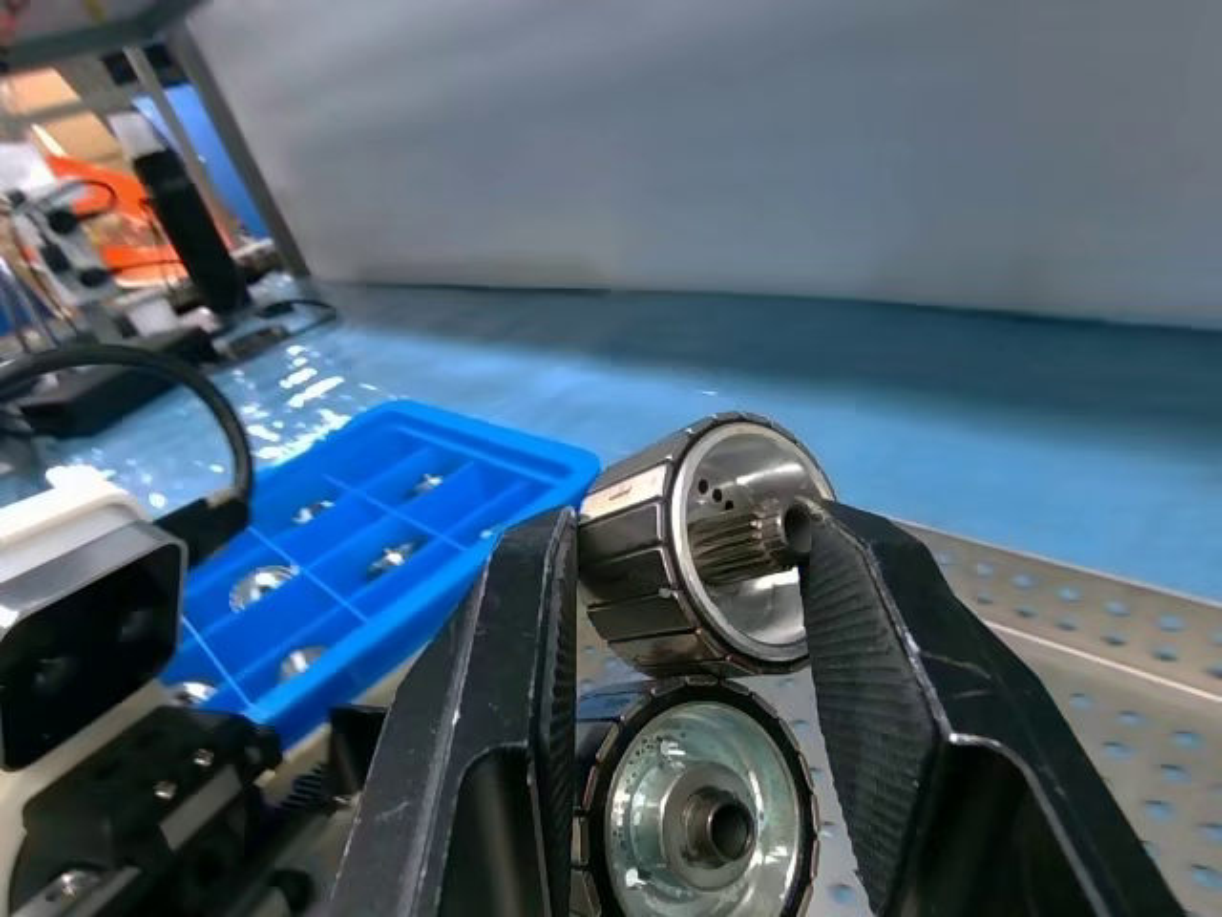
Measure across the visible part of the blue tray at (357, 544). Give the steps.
Real size: about 19.1 cm
Endpoints: (208, 683), (487, 424)
Size in the image = sqrt((487 - 208)^2 + (683 - 424)^2) = 381 px
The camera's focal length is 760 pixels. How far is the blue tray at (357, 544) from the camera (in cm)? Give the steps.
Distance from the camera = focal length * real size / size in the image = 760 * 19.1 / 381 = 38.1 cm
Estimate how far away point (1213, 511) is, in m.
0.30
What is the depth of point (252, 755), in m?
0.17
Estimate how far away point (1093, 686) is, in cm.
25.4
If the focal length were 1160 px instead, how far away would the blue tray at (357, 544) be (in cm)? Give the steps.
Distance from the camera = focal length * real size / size in the image = 1160 * 19.1 / 381 = 58.2 cm
